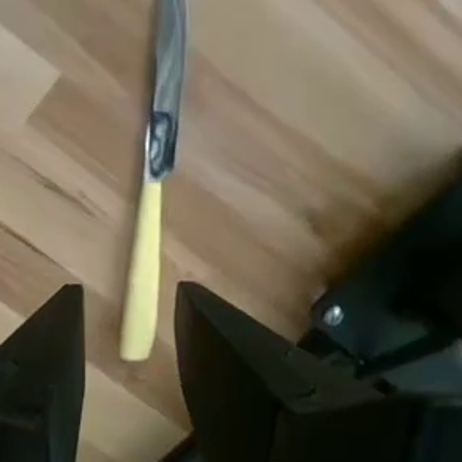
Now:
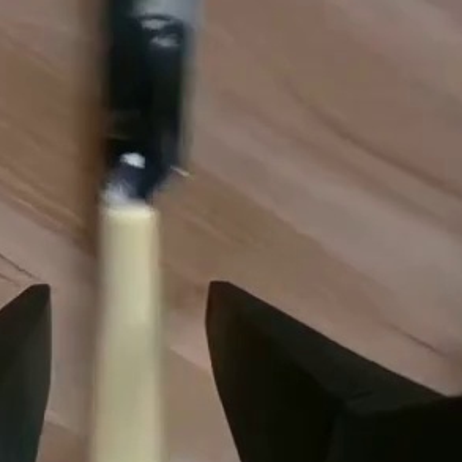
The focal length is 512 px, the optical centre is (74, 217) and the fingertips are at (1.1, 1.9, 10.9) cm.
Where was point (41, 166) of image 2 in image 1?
[119, 166]
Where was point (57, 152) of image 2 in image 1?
[127, 159]
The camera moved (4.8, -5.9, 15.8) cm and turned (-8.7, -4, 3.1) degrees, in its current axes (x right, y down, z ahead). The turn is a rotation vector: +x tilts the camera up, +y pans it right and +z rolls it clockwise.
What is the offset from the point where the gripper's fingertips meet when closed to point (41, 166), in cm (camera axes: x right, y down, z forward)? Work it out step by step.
Match in image 1: (119, 166)
Lens distortion: small
Corrected for the turn = (119, 166) rotated by (8.7, 4, -3.1) degrees = (152, 81)
Disparity in x = 152 - 41 = 111 px
Pixels from centre = 152 - 74 = 78 px
Depth = (focal length × move right - pixels from centre × move ahead) / disparity = (512 × 4.8 - 78 × 15.8) / 111 = (2457.6 - 1232.4) / 111 = 1225.2 / 111 = 11.0 cm
Right of the camera = (x - centre x) × depth / focal length = (41 - 74) × 11.0 / 512 = -0.7 cm
Down from the camera = (y - centre y) × depth / focal length = (166 - 217) × 11.0 / 512 = -1.1 cm
From the fingertips = (right, down, depth) - fingertips = (-0.7, -1.1, 11.0) - (1.1, 1.9, 10.9) = (-1.8, -3.0, 0.1) cm
Would the fingertips close on that exact spot? no
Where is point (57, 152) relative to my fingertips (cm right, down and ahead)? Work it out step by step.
Match in image 1: (127, 159)
Lens distortion: small
Corrected for the turn = (127, 159) rotated by (8.7, 4, -3.1) degrees = (160, 73)
Disparity in x = 160 - 57 = 103 px
Pixels from centre = 160 - 74 = 86 px
Depth = (focal length × move right - pixels from centre × move ahead) / disparity = (512 × 4.8 - 86 × 15.8) / 103 = (2457.6 - 1358.8) / 103 = 1098.8 / 103 = 10.7 cm
Right of the camera = (x - centre x) × depth / focal length = (57 - 74) × 10.7 / 512 = -0.4 cm
Down from the camera = (y - centre y) × depth / focal length = (152 - 217) × 10.7 / 512 = -1.4 cm
From the fingertips = (right, down, depth) - fingertips = (-0.4, -1.4, 10.7) - (1.1, 1.9, 10.9) = (-1.5, -3.3, -0.2) cm
Would the fingertips close on that exact spot? no
